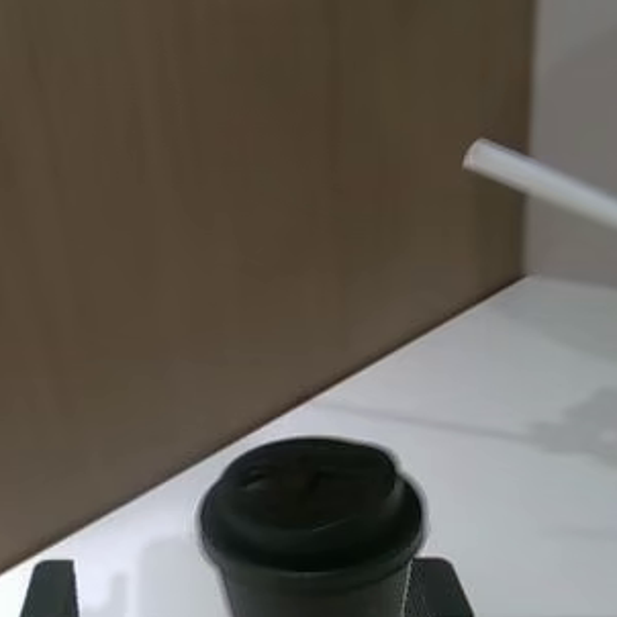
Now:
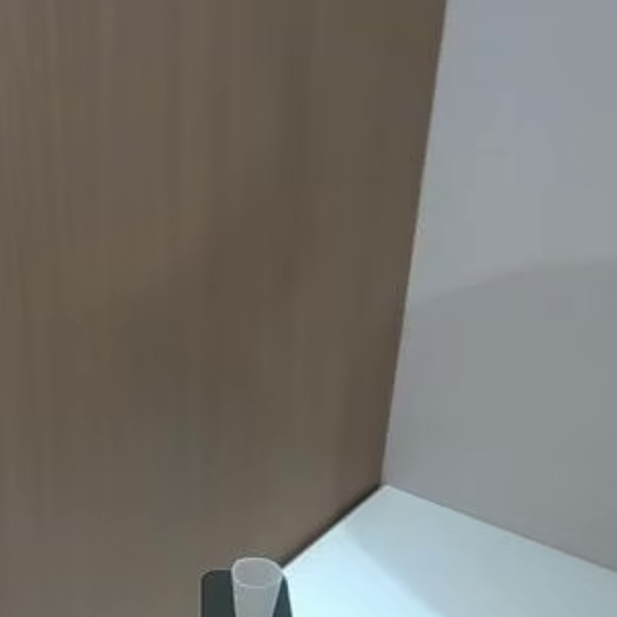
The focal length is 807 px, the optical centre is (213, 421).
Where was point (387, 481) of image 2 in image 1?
[531, 270]
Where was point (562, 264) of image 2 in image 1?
out of view
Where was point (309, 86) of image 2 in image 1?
out of view
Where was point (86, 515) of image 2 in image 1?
[223, 211]
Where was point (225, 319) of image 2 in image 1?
[343, 39]
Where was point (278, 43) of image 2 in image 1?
out of view
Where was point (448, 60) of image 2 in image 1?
out of view
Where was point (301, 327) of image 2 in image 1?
[422, 68]
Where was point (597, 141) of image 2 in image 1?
out of view
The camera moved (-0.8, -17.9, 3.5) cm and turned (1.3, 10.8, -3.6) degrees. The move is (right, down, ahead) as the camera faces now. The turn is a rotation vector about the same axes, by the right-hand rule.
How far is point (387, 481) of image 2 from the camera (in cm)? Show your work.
In image 1: (531, 270)
Lens distortion: small
With the camera's turn undone = (531, 270) rotated by (-1.3, -10.8, 3.6) degrees = (372, 311)
Parallax in y = 311 − 481 = -170 px
Pixels from centre = 311 − 421 = -110 px
Depth = (focal length × move down − pixels from centre × move ahead) ÷ parallax = (807 × (-17.9) − (-110) × 3.5) ÷ (-170) = (-14445.3 − (-385)) ÷ (-170) = -14060.3 ÷ (-170) = 82.7 cm
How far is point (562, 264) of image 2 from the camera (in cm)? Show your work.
In image 1: out of view, so can't triangulate
Estimated depth ≈ 63.7 cm
